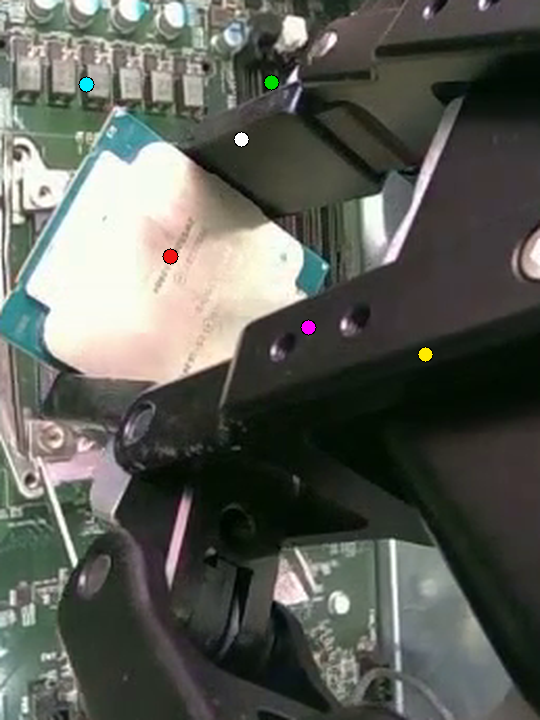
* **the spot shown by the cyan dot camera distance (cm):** 24.0
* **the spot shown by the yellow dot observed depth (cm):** 7.1
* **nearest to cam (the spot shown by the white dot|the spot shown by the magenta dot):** spot shown by the magenta dot
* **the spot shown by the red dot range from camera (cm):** 14.2
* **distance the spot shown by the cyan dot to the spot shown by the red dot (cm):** 12.2
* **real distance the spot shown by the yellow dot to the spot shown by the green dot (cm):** 22.3
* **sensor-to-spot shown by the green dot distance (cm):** 27.4
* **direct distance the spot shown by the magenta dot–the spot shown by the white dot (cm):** 6.0
